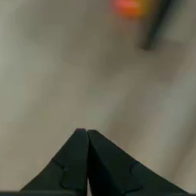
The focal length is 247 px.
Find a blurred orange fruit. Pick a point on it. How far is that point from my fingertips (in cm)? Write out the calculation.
Where the fingertips would meet: pixel (86, 145), depth ≈ 11.0 cm
Blurred orange fruit: pixel (130, 1), depth ≈ 26.3 cm
Ahead = object depth − fingertip depth = 26.3 − 11.0 = 15.3 cm
Right of the fingertips ≈ 6.2 cm
Down from the fingertips ≈ -12.7 cm
Distance = √(ahead² + right² + down²) = √(15.3² + 6.2² + (-12.7)²) = 20.8 cm
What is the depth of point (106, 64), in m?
0.268
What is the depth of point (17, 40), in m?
0.287
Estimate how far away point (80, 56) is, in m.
0.273
